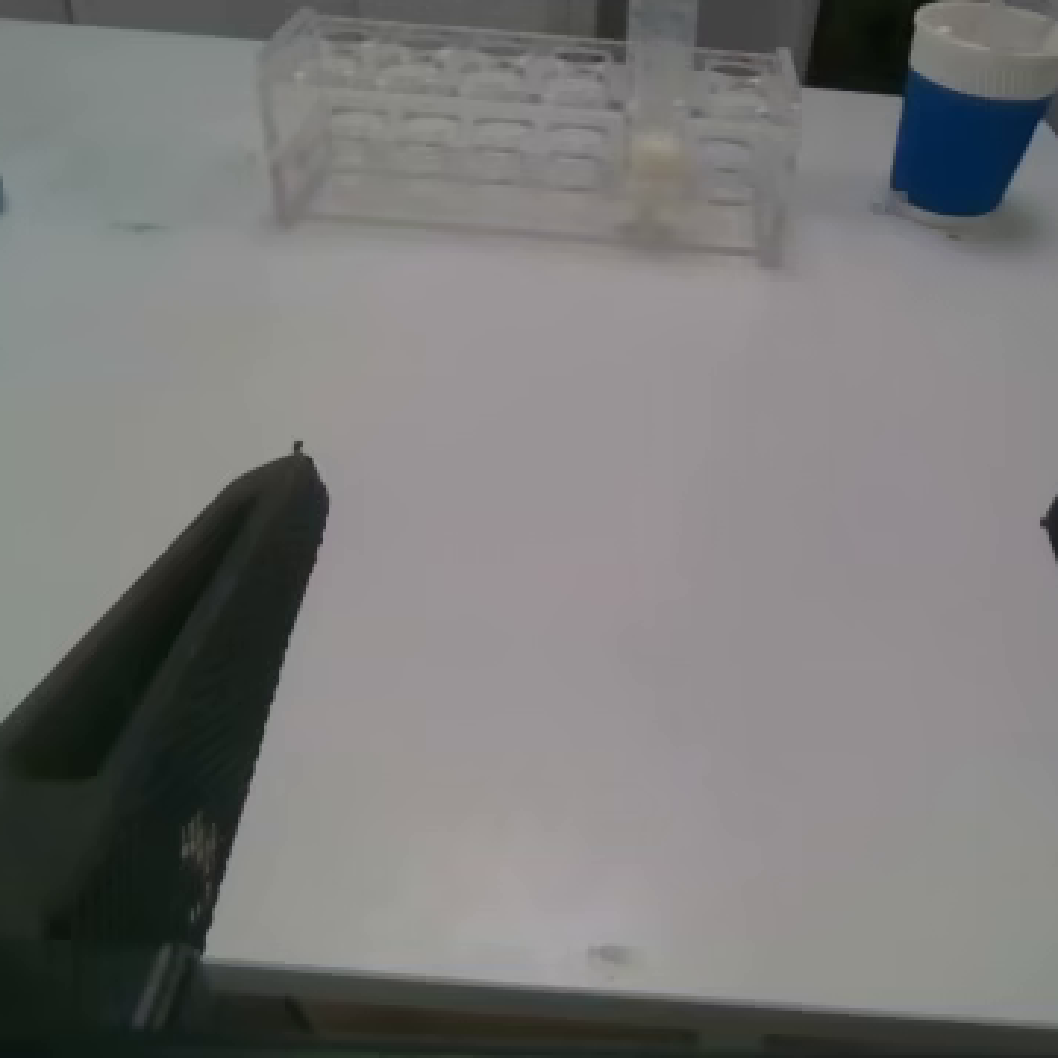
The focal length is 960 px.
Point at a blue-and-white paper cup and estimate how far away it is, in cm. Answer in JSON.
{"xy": [988, 60], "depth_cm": 42.9}
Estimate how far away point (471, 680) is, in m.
0.27
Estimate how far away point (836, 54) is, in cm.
256.4
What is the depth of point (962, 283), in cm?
45.0
